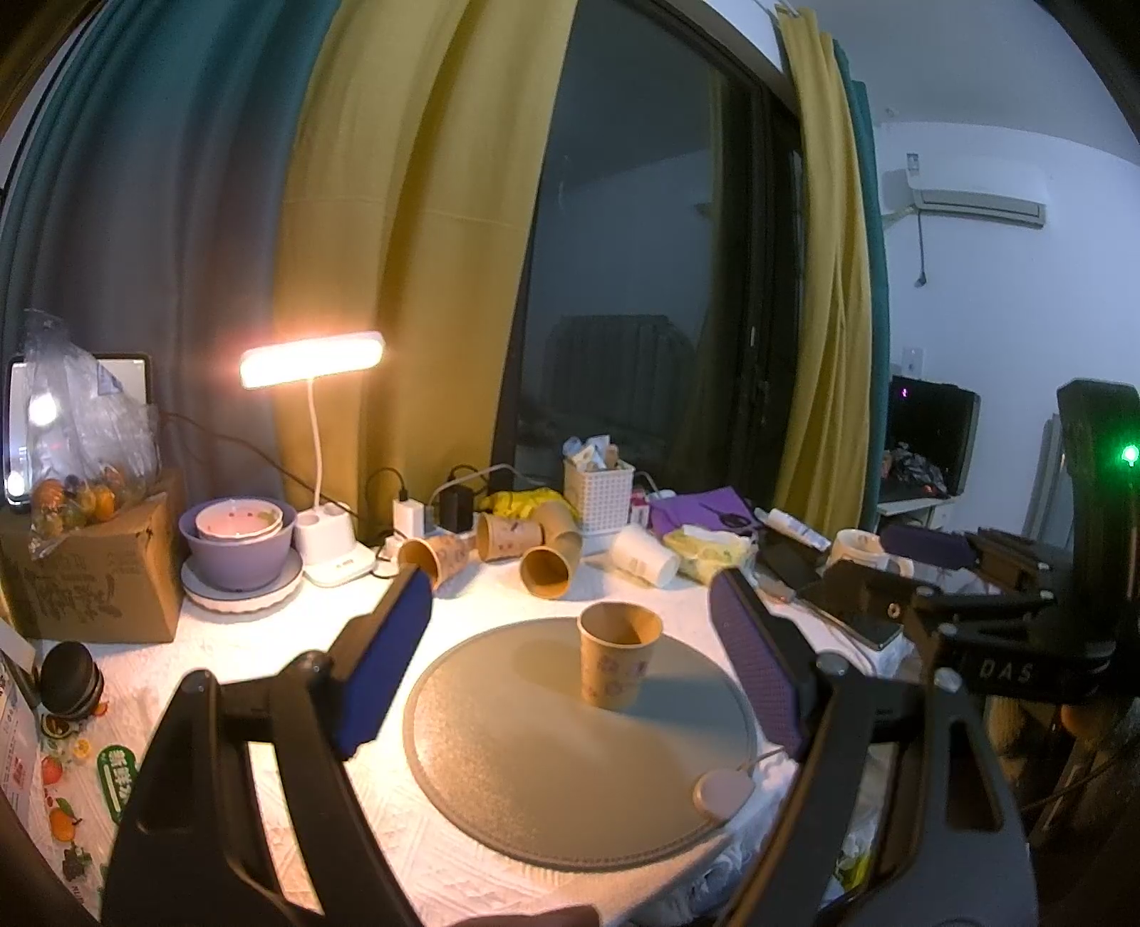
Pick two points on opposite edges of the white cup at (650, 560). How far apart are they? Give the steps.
Physical size ≈ 10.4 cm
Edges: (615, 537), (674, 576)
Size in the image = √((674 − 615)² + (576 − 537)²) = 71 px
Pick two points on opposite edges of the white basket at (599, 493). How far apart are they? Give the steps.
Physical size ≈ 11.3 cm
Edges: (566, 498), (630, 498)
Size in the image = 630 − 566 = 64 px
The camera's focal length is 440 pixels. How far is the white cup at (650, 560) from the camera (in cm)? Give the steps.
Distance from the camera = focal length × physical size / size in the image = 440 × 10.4 / 71 = 64.5 cm
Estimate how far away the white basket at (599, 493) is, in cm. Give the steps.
Distance from the camera = focal length × physical size / size in the image = 440 × 11.3 / 64 = 77.7 cm
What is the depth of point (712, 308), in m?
1.307
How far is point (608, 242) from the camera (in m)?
1.060
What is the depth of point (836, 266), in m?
1.118
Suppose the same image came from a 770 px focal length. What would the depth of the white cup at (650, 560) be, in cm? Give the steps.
Distance from the camera = focal length × physical size / size in the image = 770 × 10.4 / 71 = 112.8 cm
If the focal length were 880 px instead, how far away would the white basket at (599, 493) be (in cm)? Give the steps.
Distance from the camera = focal length × physical size / size in the image = 880 × 11.3 / 64 = 155.4 cm
